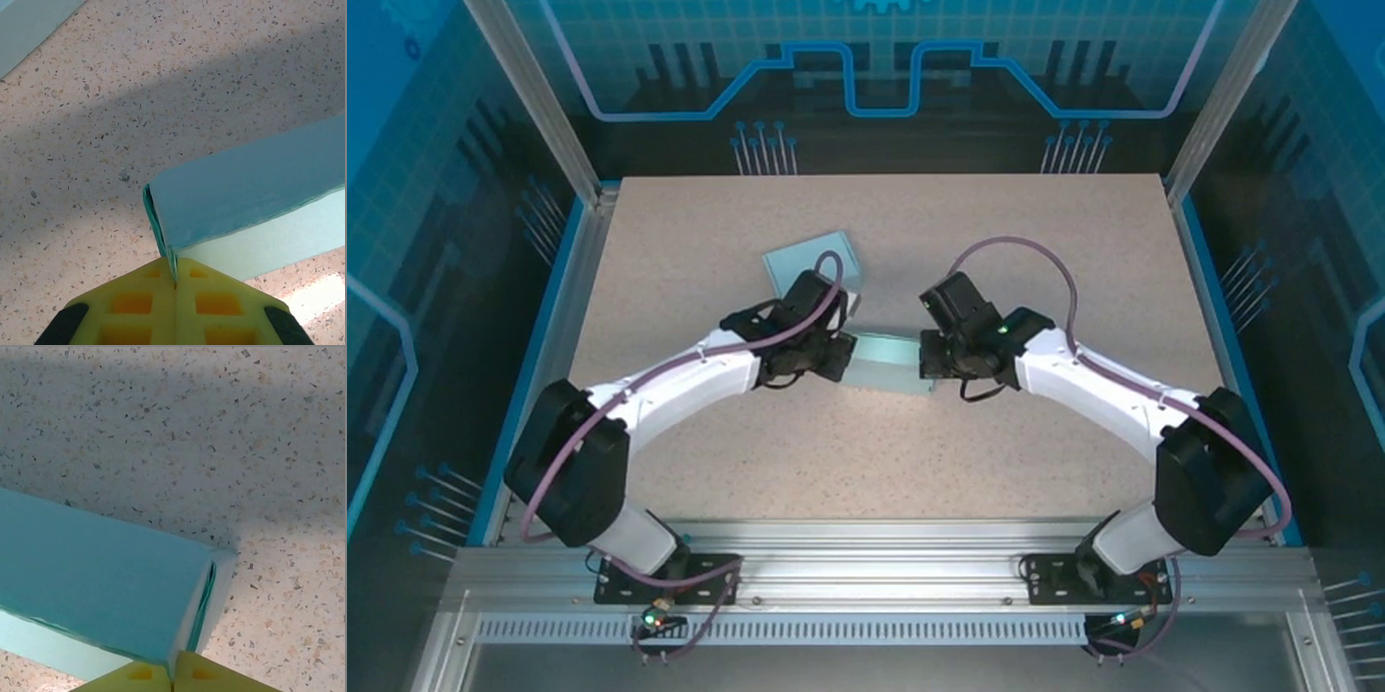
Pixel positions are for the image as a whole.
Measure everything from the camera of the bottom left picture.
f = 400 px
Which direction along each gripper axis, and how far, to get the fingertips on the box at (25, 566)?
1.3 inches left, then 1.0 inches up, then 0.3 inches forward

